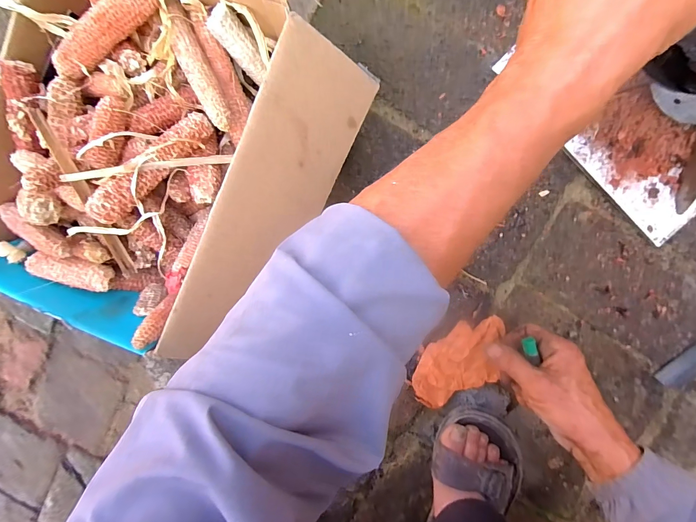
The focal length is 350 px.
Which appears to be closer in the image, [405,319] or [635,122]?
[405,319]

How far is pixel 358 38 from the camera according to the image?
437 mm

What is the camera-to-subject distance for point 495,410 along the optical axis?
0.462m

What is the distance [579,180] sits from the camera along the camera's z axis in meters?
0.435

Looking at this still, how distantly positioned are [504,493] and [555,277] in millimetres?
278

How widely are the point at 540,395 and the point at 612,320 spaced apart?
20.5 cm

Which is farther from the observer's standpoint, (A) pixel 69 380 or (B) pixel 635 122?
(A) pixel 69 380

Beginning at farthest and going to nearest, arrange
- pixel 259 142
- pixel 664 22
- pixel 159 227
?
pixel 159 227, pixel 259 142, pixel 664 22

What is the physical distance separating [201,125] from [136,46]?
0.351 ft

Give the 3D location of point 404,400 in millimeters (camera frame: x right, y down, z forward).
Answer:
(80, 196, 492)

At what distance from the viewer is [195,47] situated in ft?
1.135

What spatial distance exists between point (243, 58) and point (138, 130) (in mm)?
129

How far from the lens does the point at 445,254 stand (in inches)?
5.99

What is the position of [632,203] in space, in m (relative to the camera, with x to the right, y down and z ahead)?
(0.346, -0.070, 0.423)

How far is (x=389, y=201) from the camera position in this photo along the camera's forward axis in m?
0.152

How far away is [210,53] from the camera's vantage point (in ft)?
1.155

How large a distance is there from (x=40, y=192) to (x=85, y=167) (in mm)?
41

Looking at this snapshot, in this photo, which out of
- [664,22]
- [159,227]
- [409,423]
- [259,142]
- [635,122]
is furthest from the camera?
[409,423]

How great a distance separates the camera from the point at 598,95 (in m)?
0.145

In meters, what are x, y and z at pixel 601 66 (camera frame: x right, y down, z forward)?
(0.104, -0.080, 0.142)

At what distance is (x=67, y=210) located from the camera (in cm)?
34.9

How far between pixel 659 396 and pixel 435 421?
29.5 centimetres

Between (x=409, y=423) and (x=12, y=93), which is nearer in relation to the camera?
(x=12, y=93)
